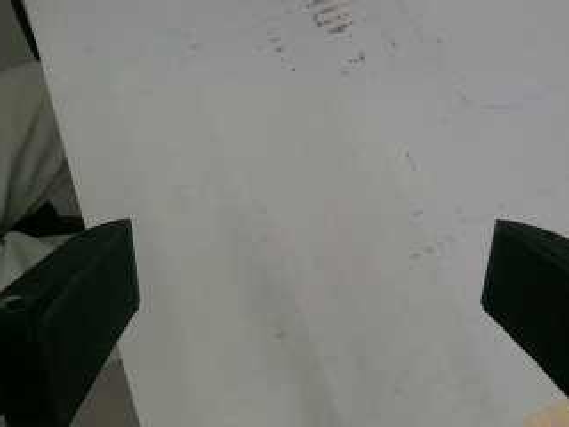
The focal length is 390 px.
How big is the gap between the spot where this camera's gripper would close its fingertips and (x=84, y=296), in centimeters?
6.1

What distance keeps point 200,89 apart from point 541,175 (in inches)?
10.51

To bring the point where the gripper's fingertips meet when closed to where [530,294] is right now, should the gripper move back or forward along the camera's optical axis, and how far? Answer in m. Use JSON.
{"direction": "back", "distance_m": 0.032}

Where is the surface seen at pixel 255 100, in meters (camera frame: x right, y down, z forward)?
(-0.023, -0.088, 0.301)

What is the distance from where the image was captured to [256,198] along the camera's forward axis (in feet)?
0.907

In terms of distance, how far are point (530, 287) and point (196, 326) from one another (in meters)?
0.208

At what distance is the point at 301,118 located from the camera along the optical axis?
0.298m

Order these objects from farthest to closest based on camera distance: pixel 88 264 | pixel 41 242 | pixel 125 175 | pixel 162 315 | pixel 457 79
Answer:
pixel 41 242
pixel 457 79
pixel 125 175
pixel 162 315
pixel 88 264

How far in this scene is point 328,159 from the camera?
0.945ft

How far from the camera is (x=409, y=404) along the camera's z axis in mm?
239

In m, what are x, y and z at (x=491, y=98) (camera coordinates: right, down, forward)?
(0.164, -0.091, 0.310)

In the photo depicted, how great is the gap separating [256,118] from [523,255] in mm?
240

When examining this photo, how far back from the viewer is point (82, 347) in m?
0.069

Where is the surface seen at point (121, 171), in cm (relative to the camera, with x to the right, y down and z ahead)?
(-11.9, -3.1, 27.8)

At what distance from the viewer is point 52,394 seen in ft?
0.199

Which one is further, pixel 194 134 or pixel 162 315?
pixel 194 134

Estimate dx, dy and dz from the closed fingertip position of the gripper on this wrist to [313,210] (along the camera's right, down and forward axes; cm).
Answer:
(1.5, -0.8, 16.3)

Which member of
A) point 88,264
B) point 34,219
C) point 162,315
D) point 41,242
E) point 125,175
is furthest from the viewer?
point 34,219

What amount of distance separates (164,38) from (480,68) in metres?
0.261

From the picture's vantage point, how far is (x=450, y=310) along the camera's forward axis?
25.8 centimetres

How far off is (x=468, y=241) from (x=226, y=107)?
202mm

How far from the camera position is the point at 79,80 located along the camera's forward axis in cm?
30.0

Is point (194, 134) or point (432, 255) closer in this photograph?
point (432, 255)

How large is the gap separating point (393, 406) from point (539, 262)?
195mm

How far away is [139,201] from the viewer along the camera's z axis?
0.272 m

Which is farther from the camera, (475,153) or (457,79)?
(457,79)

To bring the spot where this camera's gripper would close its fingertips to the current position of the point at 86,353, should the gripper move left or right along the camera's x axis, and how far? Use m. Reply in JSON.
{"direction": "left", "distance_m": 0.042}
